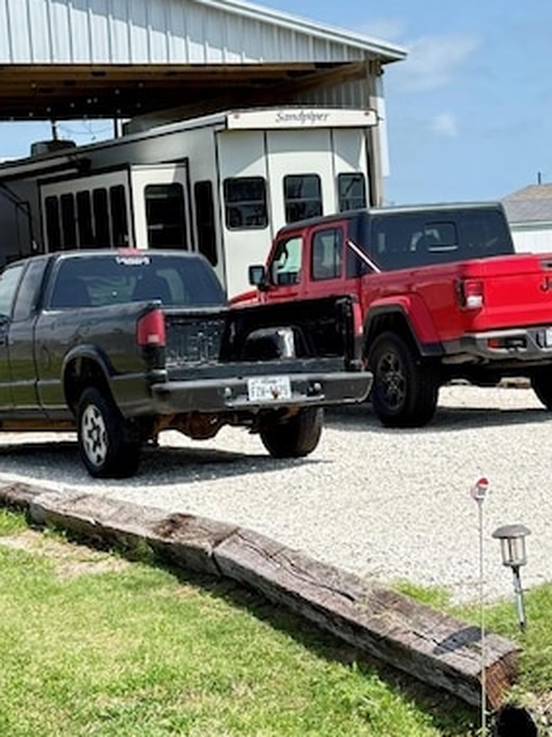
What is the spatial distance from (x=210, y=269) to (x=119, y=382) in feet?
6.20

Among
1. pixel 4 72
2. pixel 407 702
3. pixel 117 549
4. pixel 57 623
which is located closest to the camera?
pixel 407 702

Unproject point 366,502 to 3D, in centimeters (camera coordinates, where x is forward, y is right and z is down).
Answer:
(1118, 58, 85)

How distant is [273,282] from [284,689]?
36.4ft

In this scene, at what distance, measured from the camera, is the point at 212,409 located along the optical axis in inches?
512

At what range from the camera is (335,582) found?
763cm

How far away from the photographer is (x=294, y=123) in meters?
24.2

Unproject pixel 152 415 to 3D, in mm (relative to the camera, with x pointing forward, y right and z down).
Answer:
(13213, -918, 349)

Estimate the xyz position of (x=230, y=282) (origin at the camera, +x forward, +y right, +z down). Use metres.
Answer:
(24.05, -0.62, -1.16)

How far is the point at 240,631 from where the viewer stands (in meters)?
7.78

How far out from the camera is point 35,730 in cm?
662

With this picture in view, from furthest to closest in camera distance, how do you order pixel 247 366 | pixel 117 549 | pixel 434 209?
pixel 434 209 > pixel 247 366 > pixel 117 549

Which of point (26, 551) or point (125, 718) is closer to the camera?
point (125, 718)

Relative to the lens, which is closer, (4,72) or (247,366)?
(247,366)

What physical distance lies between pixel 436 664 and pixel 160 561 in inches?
131

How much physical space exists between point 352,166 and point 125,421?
39.6ft

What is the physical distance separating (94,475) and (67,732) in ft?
24.3

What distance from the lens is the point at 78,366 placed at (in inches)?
548

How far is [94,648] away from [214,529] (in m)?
1.46

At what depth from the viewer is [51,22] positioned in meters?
27.3

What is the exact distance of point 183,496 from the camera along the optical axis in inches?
485

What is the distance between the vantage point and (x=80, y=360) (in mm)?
13844

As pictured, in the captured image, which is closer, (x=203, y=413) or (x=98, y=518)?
(x=98, y=518)
